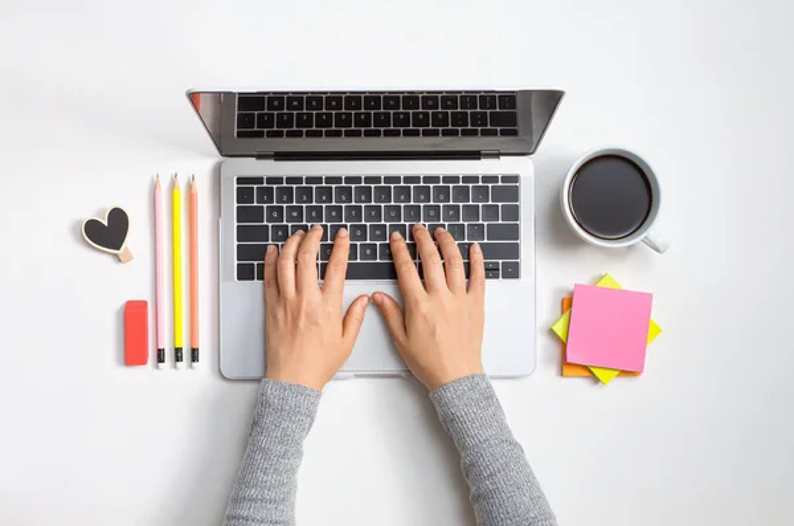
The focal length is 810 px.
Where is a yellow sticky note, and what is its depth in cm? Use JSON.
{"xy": [567, 322], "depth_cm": 80.2}
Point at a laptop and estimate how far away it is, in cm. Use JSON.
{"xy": [376, 199], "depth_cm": 78.8}
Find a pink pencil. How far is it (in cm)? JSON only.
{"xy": [159, 274], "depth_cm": 80.0}
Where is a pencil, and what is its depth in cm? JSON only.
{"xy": [193, 273], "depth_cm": 79.6}
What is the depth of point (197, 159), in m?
0.81
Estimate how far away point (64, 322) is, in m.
0.81
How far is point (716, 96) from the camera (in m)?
0.82
